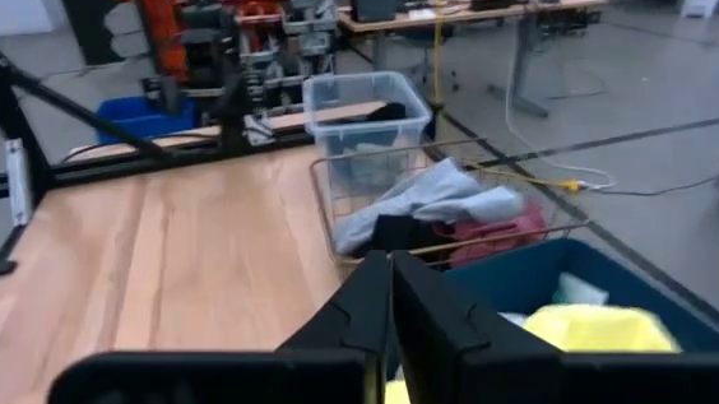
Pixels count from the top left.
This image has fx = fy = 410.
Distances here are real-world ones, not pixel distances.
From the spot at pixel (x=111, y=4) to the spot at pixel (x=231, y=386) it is three hundred thirty-five centimetres.
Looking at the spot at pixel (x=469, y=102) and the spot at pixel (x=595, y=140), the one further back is the spot at pixel (x=469, y=102).
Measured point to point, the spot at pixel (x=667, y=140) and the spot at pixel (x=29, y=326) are three hundred twenty centimetres apart.
